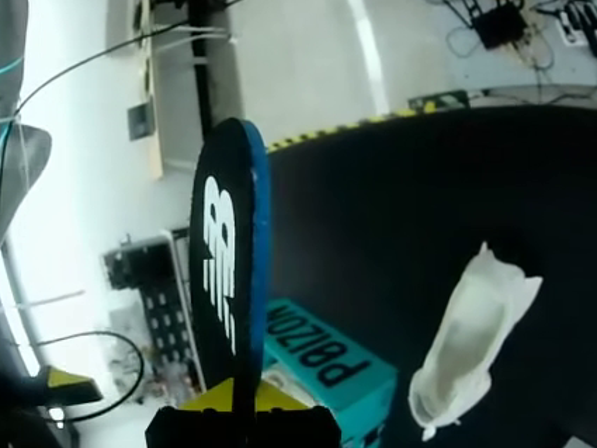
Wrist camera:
Q: Camera distance of the point at (462, 231), in cm?
A: 35
Q: Could you estimate how far the point at (337, 181) is from the camera, in cm?
A: 55
Q: I need to know which of the point at (455, 166) and the point at (159, 256) is farther from the camera.
A: point at (159, 256)
Q: Need depth of the point at (68, 312) from the camera. (Unit: cm)
A: 224
Q: i need the depth for the point at (177, 117)
(Unit: cm)
A: 281
Q: What depth does the camera see the point at (132, 94) at, in cm?
A: 250
